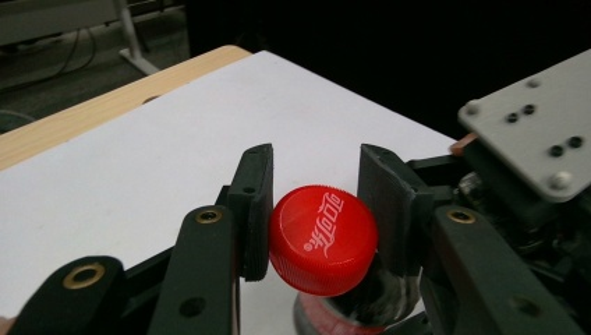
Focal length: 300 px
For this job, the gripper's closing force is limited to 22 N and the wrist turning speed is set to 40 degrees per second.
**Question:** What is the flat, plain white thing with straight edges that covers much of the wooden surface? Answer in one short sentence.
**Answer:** It is a white sheet or board.

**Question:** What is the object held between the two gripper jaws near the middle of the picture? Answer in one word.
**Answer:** Cap

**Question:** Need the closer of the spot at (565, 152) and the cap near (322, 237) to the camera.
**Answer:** The cap near (322, 237).

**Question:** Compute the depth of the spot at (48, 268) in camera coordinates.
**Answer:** 284mm.

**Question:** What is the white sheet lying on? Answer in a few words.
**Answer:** A light wooden tabletop

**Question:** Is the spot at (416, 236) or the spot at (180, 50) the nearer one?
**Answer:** The spot at (416, 236).

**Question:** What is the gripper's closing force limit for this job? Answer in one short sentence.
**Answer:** The closing force limit is 22 N.

